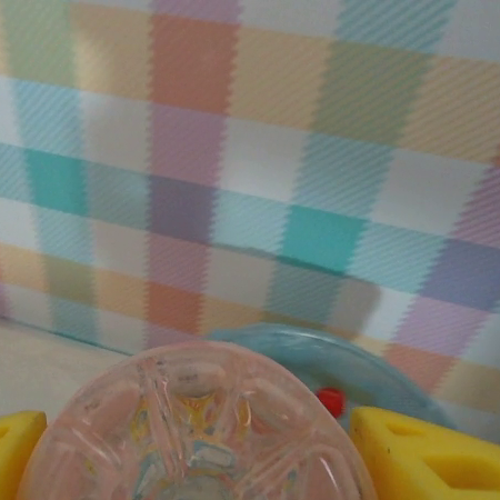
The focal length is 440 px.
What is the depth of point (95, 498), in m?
0.073
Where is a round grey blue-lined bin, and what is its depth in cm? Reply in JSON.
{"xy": [321, 360], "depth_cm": 45.0}
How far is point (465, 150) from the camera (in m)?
0.419
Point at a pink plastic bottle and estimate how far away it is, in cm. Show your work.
Position in the image: (198, 438)
Edge pixels: (42, 437), (347, 437)
Size in the image = 347 - 42 = 305 px
Real size ≈ 5.5 cm
Distance from the camera = focal length × real size / size in the image = 440 × 5.5 / 305 = 7.9 cm
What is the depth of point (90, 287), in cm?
69.1
